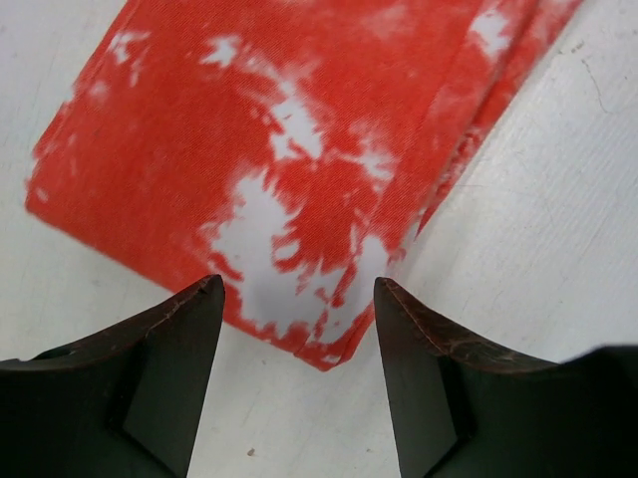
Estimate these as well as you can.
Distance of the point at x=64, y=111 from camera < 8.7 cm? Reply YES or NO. NO
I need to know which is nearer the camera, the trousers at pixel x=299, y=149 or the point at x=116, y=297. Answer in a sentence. Weighing the trousers at pixel x=299, y=149 against the point at x=116, y=297 for camera distance, the nearer is the trousers at pixel x=299, y=149.
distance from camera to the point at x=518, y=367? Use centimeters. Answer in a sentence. From where the picture was taken, the point at x=518, y=367 is about 6.5 cm away.
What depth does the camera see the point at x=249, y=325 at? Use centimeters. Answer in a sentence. The camera sees the point at x=249, y=325 at a depth of 19.2 cm.
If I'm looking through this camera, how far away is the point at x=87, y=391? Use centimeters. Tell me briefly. The point at x=87, y=391 is at a depth of 6.3 cm.
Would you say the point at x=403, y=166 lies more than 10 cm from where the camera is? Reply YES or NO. YES
